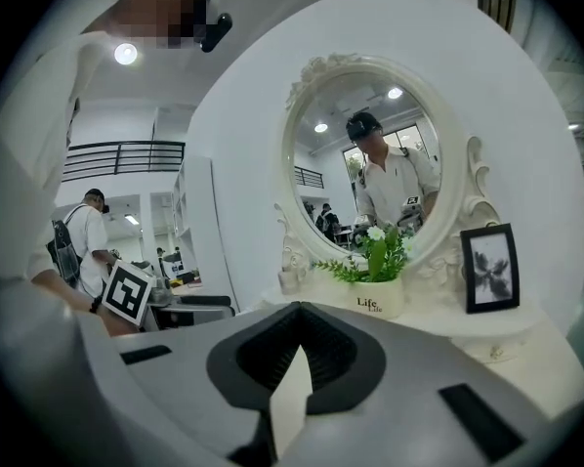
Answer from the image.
How far is the surface at (193, 290) from me, looking through this camera? Answer: 106.7 cm
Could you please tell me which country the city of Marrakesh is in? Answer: Marrakesh is in Morocco.
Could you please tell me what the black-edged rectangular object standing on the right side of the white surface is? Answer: It is a framed black-and-white picture.
Measure how far the potted plant at (376, 299) and the surface at (376, 256) are from each other. Answer: 8.4 cm
Give me the range from the camera to the potted plant at (376, 299). Answer: 24.5 cm
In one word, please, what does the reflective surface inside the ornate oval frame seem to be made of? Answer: Glass
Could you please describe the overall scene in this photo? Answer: A gripper is in the foreground, facing a white vanity with an ornate oval mirror, a potted plant and a framed picture. The mirror shows a person in a dark cap and a light shirt. On the left, another person with a backpack stands in a bright room with a dark railing higher up.
